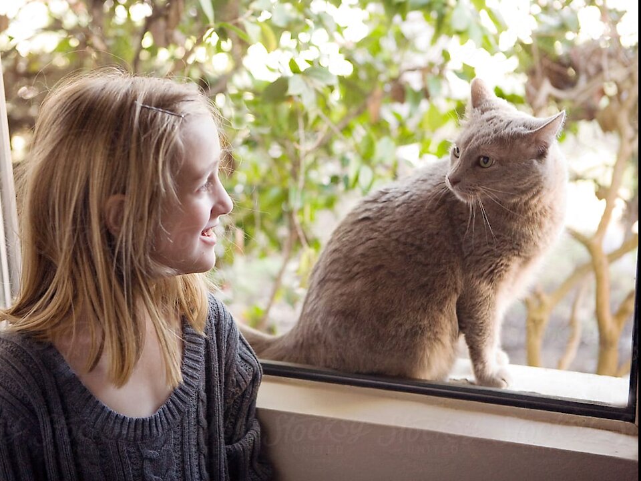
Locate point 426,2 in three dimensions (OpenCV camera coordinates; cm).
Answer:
(18, -41, 103)

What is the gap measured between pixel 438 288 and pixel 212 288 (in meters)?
0.36

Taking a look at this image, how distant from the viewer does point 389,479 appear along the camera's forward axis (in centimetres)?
88

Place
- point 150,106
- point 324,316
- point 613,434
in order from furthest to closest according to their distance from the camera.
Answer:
point 324,316, point 613,434, point 150,106

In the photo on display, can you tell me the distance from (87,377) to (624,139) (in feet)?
3.01

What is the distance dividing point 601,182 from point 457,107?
0.28 meters

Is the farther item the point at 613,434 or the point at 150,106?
the point at 613,434

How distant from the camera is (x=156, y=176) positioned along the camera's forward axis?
2.29ft

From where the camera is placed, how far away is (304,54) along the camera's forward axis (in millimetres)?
1088

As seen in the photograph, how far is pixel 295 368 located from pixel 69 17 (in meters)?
0.77

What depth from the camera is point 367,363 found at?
100 centimetres

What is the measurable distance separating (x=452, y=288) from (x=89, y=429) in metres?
0.57

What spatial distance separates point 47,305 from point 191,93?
1.08 feet

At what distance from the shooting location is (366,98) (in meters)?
1.23

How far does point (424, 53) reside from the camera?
120cm

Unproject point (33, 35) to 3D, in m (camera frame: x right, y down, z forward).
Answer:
(-0.53, -0.38, 1.07)

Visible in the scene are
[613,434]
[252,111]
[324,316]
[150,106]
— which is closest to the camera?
[150,106]

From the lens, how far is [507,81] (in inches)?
43.7

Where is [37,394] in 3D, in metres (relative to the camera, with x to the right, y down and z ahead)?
(-0.34, 0.19, 0.70)

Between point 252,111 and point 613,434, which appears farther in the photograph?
point 252,111

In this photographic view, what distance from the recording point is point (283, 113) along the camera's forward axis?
1217 mm

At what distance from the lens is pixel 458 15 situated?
3.32 feet

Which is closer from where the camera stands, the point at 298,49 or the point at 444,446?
the point at 444,446
